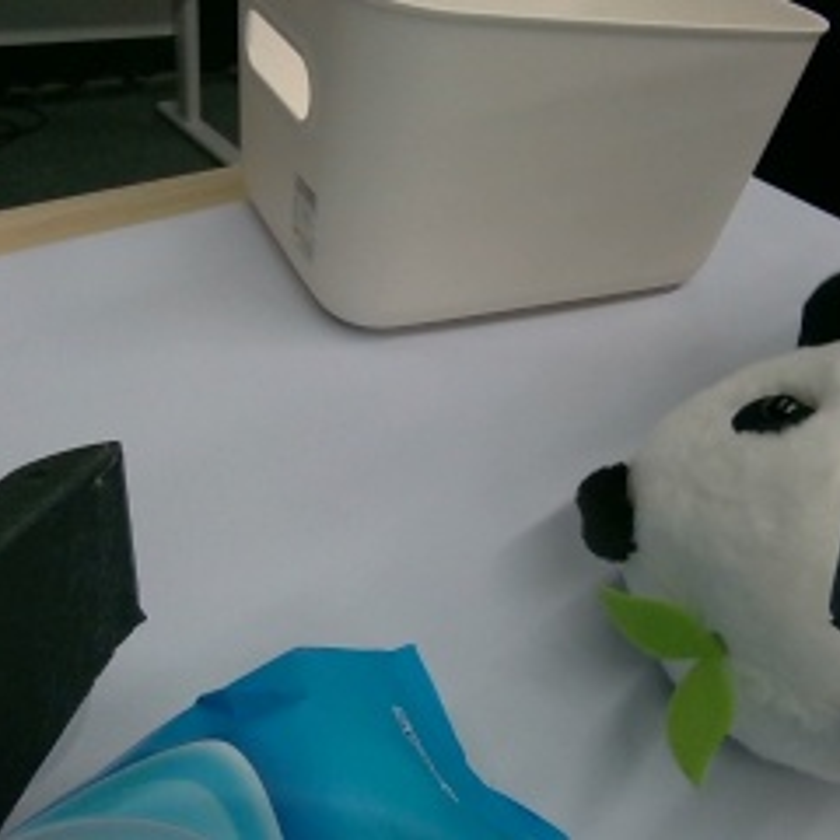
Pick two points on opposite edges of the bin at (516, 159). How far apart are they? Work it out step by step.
True size ≈ 26.9 cm
Edges: (243, 164), (754, 164)
Apparent size = 754 - 243 = 511 px
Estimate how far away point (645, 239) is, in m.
0.40
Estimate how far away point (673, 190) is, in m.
0.38
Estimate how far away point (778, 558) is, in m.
0.19
